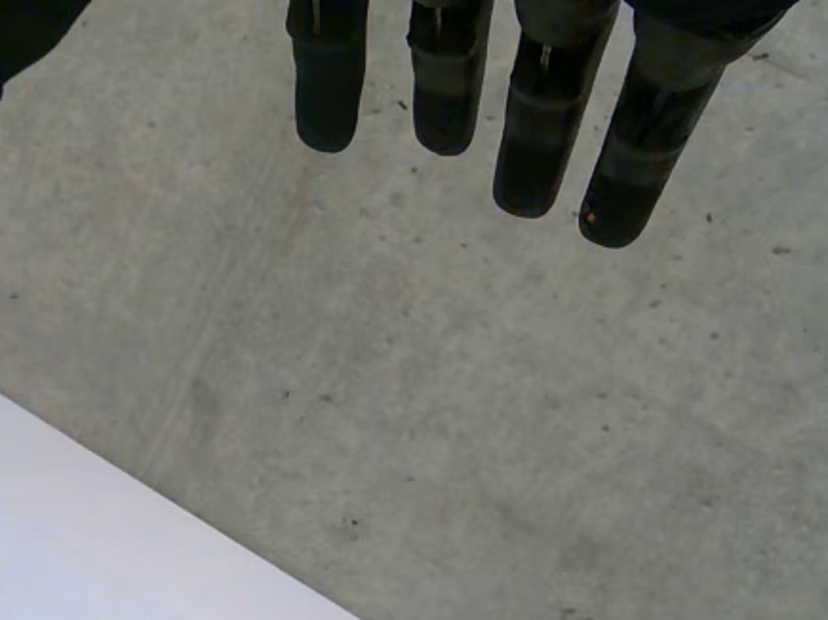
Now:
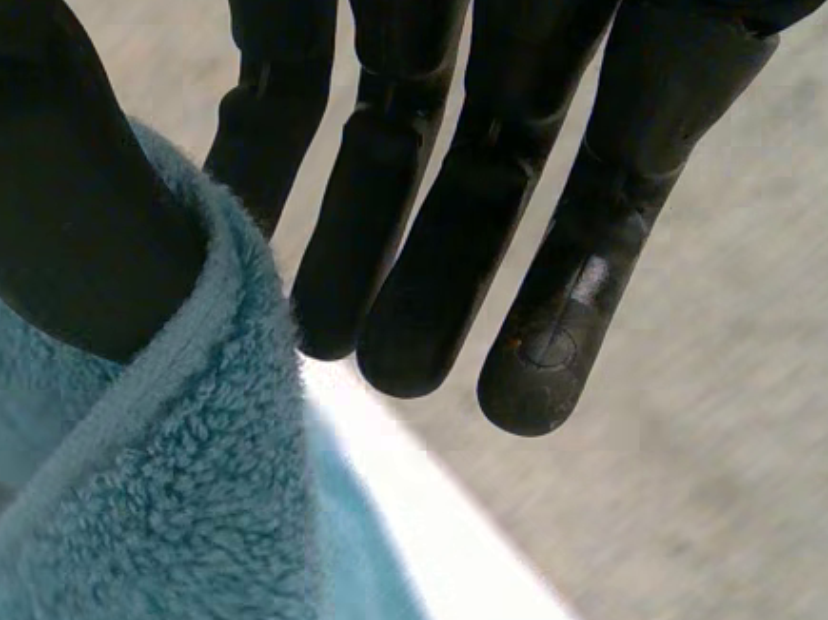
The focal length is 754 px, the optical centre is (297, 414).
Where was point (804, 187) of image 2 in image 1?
[551, 273]
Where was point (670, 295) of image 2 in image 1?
[477, 393]
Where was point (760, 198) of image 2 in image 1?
[520, 291]
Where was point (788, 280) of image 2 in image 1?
[568, 354]
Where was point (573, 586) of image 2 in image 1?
out of view
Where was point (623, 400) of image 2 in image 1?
[470, 496]
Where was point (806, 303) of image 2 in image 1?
[589, 369]
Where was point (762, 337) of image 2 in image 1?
[565, 408]
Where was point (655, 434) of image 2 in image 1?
[508, 518]
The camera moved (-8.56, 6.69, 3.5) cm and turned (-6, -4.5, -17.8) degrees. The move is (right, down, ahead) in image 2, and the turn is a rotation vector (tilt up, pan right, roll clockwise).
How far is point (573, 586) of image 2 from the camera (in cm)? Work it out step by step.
Same point in image 1: out of view, so can't triangulate
Depth by eye ≈ 65.2 cm
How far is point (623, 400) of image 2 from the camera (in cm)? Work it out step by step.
Same point in image 1: (470, 496)
Lens distortion: small
With the camera's turn undone = (470, 496) rotated by (6, 4.5, 17.8) degrees = (509, 477)
Disparity in x = 509 - 623 = -114 px
Pixels from centre = 509 - 297 = 212 px
Depth = (focal length · move right - pixels from centre · move ahead) / disparity = (754 · (-8.56) - 212 · 3.5) / (-114) = (-6454.24 - 742) / (-114) = -7196.24 / (-114) = 63.1 cm
